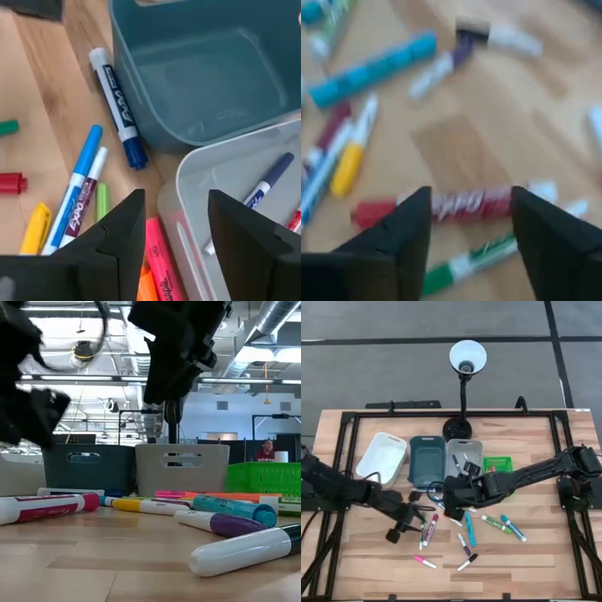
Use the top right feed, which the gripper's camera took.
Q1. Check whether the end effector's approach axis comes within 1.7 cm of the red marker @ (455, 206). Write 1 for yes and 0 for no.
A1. 0

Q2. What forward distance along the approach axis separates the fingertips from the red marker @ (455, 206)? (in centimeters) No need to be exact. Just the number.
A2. 4

